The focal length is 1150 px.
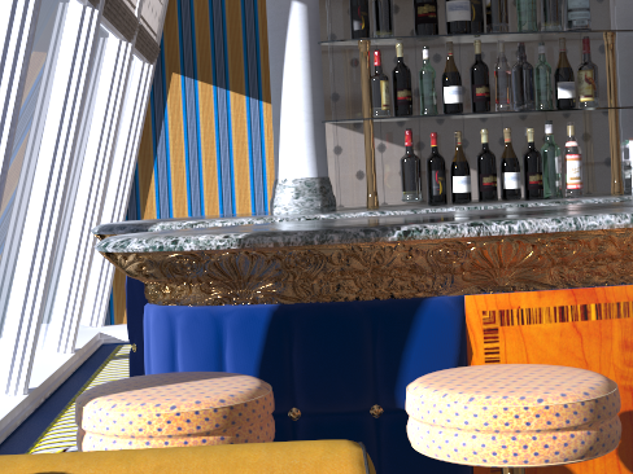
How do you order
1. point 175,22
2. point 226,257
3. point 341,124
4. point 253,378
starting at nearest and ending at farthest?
point 253,378 → point 226,257 → point 341,124 → point 175,22

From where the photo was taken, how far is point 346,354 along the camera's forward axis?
101 inches

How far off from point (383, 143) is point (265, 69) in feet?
17.6

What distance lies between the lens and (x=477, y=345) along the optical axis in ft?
8.54

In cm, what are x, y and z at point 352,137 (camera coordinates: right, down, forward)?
(12, -34, 389)

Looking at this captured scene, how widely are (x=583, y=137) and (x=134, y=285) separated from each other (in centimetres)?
164

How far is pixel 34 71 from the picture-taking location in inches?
959

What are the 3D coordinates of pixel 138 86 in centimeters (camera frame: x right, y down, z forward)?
(-141, -119, 899)

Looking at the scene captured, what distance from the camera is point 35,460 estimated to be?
1.44m

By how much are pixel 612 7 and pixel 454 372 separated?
7.39 ft

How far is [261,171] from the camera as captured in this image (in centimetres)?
918

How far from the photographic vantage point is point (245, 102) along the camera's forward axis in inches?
360

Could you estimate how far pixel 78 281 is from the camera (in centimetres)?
765

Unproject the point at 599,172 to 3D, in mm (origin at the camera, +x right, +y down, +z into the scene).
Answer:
(993, -227, 4103)

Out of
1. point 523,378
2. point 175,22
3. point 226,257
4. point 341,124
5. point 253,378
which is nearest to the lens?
point 523,378

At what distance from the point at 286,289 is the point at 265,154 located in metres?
6.65

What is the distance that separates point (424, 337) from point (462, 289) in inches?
5.4

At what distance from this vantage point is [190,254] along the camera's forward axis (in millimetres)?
2541

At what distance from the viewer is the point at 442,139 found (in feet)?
13.0

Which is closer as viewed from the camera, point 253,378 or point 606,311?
point 253,378

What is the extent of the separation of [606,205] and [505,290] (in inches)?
25.3

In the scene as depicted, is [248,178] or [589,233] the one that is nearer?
[589,233]
